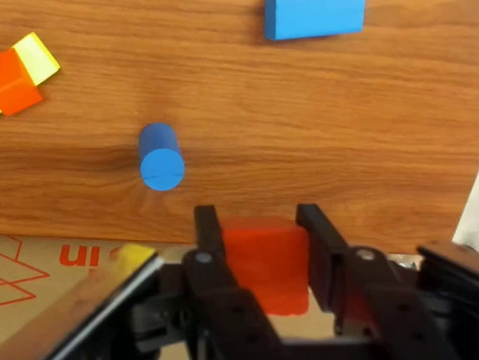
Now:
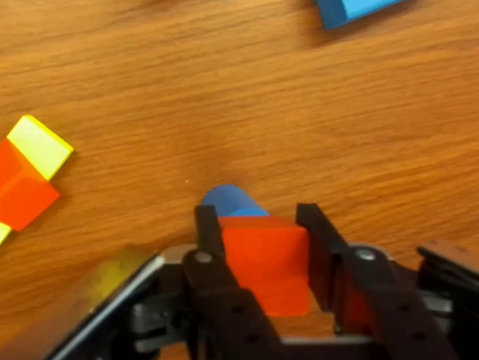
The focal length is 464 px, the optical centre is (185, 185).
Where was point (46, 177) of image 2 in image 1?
[35, 83]
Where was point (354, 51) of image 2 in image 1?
[278, 56]
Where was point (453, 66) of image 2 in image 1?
[340, 87]
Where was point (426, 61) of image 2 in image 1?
[323, 78]
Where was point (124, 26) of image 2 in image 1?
out of view
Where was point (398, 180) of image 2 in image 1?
[280, 152]
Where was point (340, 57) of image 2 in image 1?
[267, 58]
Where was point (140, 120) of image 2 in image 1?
[114, 60]
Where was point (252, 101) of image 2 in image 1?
[198, 70]
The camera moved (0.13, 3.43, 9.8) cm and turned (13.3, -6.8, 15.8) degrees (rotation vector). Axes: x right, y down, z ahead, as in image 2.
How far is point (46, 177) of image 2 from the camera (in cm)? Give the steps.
Match in image 1: (35, 83)
Lens distortion: small
With the camera's turn undone = (35, 83) rotated by (-13.3, 6.8, -15.8) degrees = (89, 228)
Parallax in y = 228 − 177 = 51 px
Pixels from centre = 228 − 185 = 43 px
Depth = (focal length × move down − pixels from centre × move ahead) / parallax = (464 × 3.43 − 43 × 9.8) / 51 = (1591.52 − 421.4) / 51 = 1170.12 / 51 = 22.9 cm
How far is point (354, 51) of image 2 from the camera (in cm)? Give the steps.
Match in image 1: (278, 56)
Lens distortion: small
With the camera's turn undone = (278, 56) rotated by (-13.3, 6.8, -15.8) degrees = (307, 136)
Parallax in y = 136 − 51 = 85 px
Pixels from centre = 136 − 185 = -49 px
Depth = (focal length × move down − pixels from centre × move ahead) / parallax = (464 × 3.43 − (-49) × 9.8) / 85 = (1591.52 − (-480.2)) / 85 = 2071.72 / 85 = 24.4 cm
